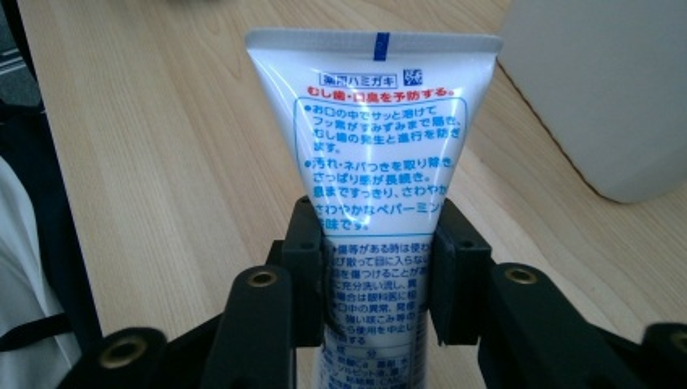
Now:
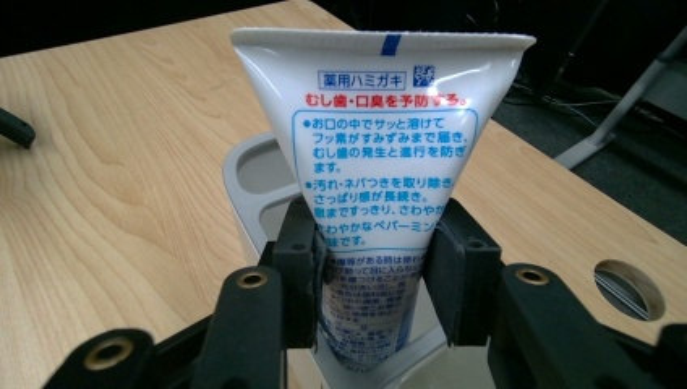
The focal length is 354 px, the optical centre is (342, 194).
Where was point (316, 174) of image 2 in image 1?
moved
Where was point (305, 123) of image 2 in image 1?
moved
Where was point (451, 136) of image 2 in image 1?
moved
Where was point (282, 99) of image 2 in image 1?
moved
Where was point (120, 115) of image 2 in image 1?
out of view
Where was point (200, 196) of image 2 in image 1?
out of view
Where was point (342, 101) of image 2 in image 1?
moved
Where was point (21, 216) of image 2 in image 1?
out of view
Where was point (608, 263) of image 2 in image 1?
out of view
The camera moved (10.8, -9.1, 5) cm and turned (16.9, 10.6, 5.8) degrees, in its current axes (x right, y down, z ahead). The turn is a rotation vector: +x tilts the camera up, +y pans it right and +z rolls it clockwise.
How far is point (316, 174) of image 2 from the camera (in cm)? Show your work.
In image 1: it moved, so can't triangulate
Depth by eye ≈ 7.7 cm
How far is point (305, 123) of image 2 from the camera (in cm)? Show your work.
In image 1: it moved, so can't triangulate
Depth by eye ≈ 7.3 cm
